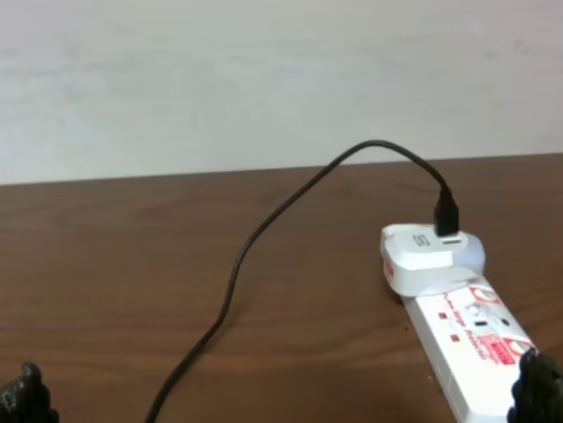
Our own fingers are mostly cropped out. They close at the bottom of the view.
* **the socket separation from fingertips:** 24cm.
* **the white adapter lateral offset from jaws:** Right: 11cm.
* **fingertip approach distance the white adapter:** 23cm.
